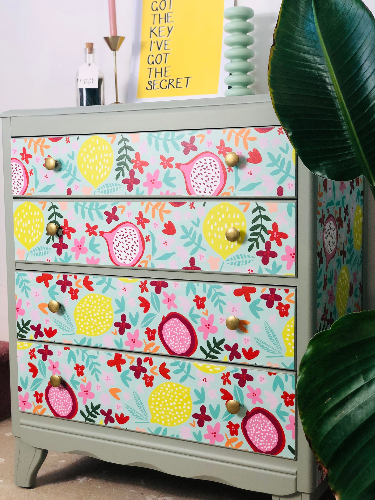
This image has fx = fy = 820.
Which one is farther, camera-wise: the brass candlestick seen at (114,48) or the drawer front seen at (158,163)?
brass candlestick

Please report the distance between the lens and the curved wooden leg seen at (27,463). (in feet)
6.9

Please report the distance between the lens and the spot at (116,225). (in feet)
6.3

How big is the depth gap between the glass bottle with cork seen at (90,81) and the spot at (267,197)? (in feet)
1.3

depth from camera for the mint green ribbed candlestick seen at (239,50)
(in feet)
6.9

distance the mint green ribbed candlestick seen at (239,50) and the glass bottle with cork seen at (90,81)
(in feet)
1.4

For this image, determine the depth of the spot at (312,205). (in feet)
5.8

